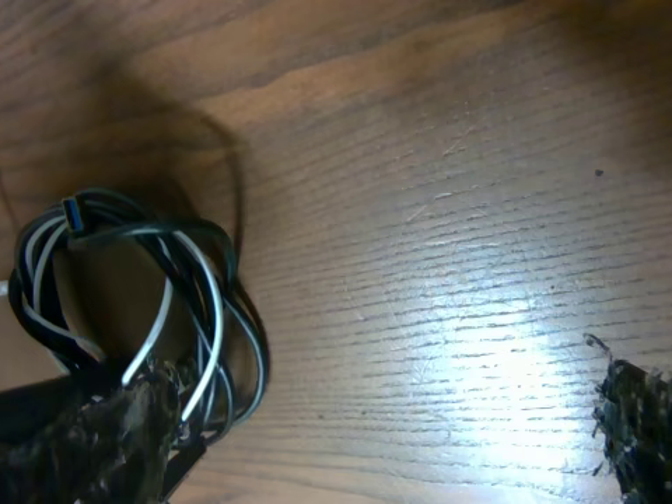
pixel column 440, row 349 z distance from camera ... 0.18 meters
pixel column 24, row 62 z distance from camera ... 0.23 meters
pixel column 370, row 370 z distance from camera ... 0.20 meters
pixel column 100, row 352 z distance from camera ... 0.27 meters
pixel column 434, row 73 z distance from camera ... 0.15 meters
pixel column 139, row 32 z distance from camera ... 0.20 meters
